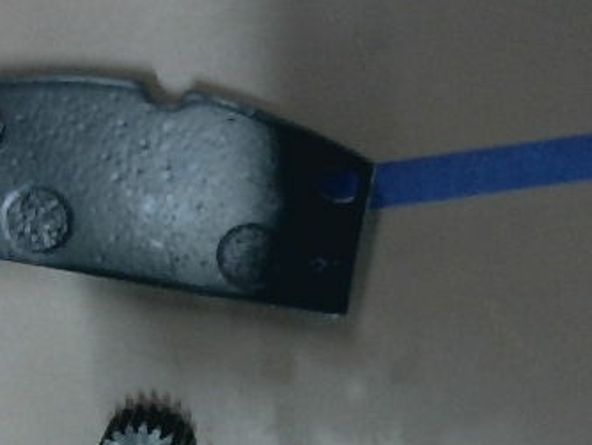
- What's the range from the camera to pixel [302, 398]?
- 7.4 inches.
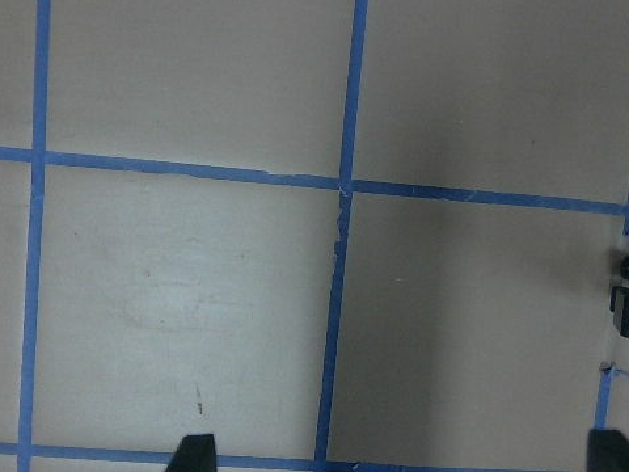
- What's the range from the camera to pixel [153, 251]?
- 19.4 inches.
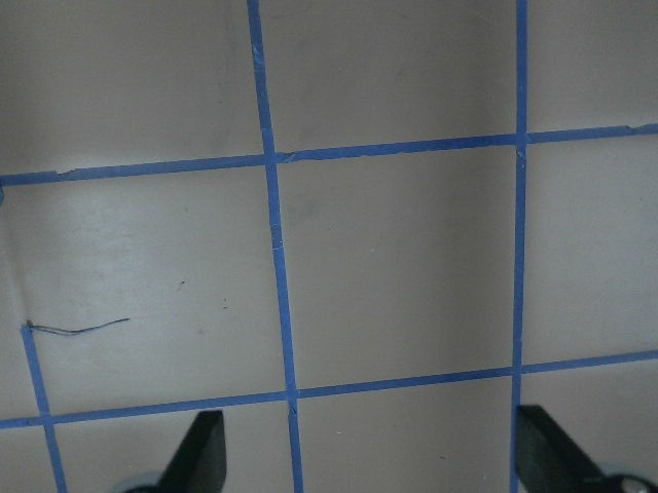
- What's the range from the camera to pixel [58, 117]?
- 16.4 inches.
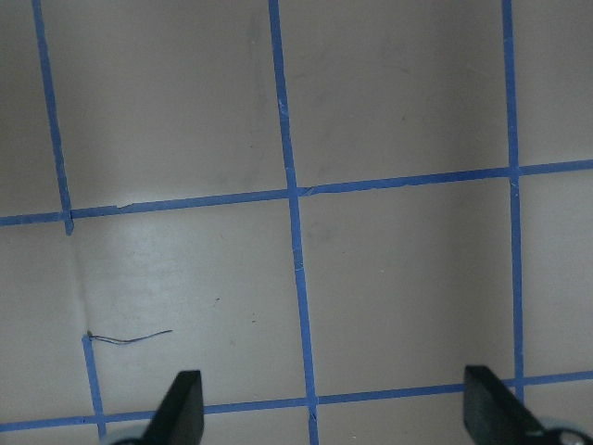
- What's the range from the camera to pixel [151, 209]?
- 18.4 inches.
